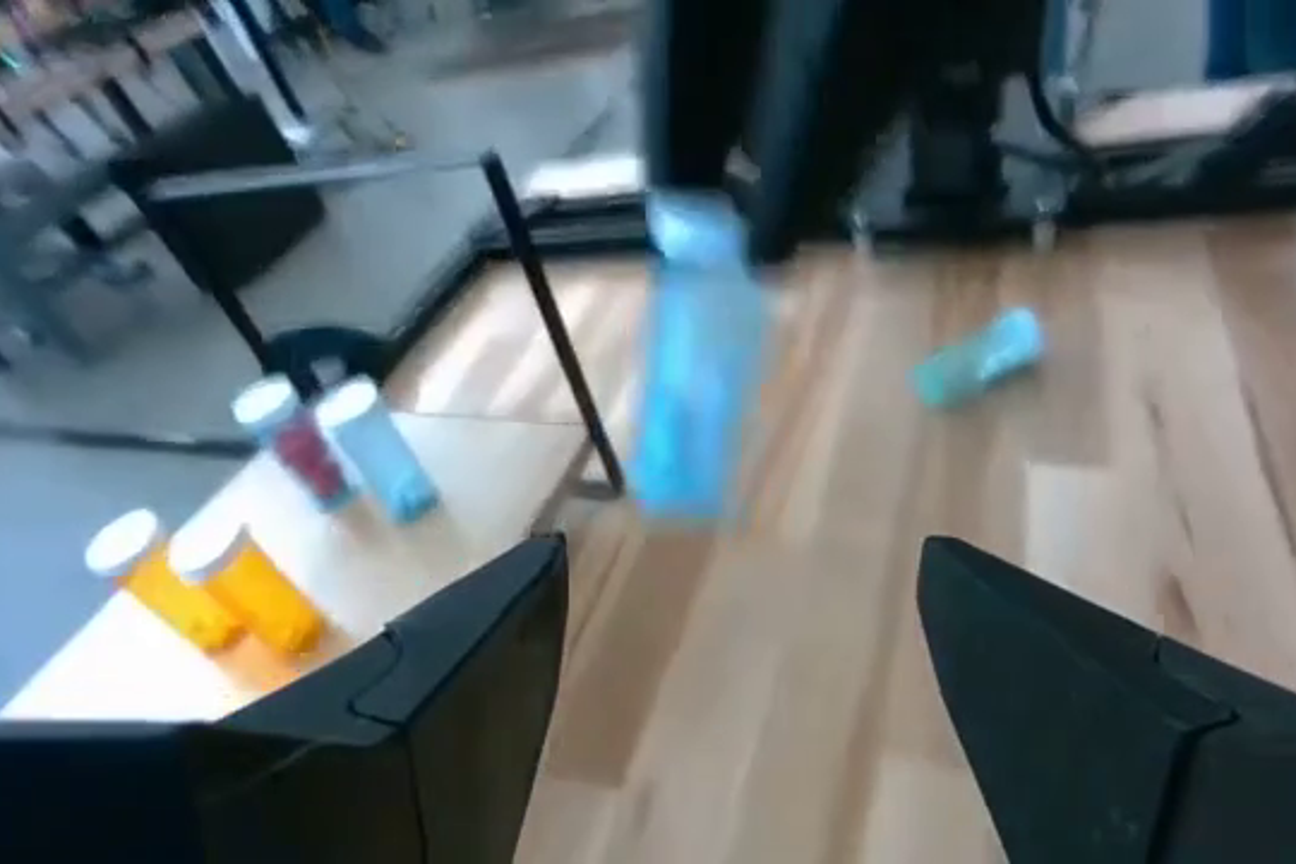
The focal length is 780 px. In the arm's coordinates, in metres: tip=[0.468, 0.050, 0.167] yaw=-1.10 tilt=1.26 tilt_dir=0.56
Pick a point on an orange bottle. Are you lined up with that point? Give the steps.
Orange bottle: at (126, 550)
Where the gripper would land if lowered straight down: below the image
Gap right in the image ≈ -0.242 m
Gap up in the image ≈ 0.121 m
Image right, in the arm's axes = (cos(yaw), sin(yaw)) = (cos(-1.10), sin(-1.10)) = (0.454, -0.891)
Image up, in the arm's axes = (-sin(yaw), cos(yaw)) = (0.891, 0.454)
Move = gap right × image right + gap up × image up = -0.242 × (0.454, -0.891) + 0.121 × (0.891, 0.454) = (-0.002, 0.271) m
New position = tip + move = (0.468, 0.050) + (-0.002, 0.271) = (0.466, 0.321) m
Length of the move = √((-0.002)² + 0.271²) = 0.271 m
Lined up (within 0.02 m)? 0.271 ≥ 0.02, so no
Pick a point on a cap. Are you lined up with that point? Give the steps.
Cap: at (265, 399)
Where the gripper would land if lowered straight down: below the image
Gap right in the image ≈ -0.220 m
Gap up in the image ≈ 0.202 m
Image right, in the arm's axes = (cos(yaw), sin(yaw)) = (cos(-1.10), sin(-1.10)) = (0.454, -0.891)
Image up, in the arm's axes = (-sin(yaw), cos(yaw)) = (0.891, 0.454)
Move = gap right × image right + gap up × image up = -0.220 × (0.454, -0.891) + 0.202 × (0.891, 0.454) = (0.080, 0.288) m
New position = tip + move = (0.468, 0.050) + (0.080, 0.288) = (0.548, 0.338) m
Length of the move = √(0.080² + 0.288²) = 0.299 m
Lined up (within 0.02 m)? 0.299 ≥ 0.02, so no
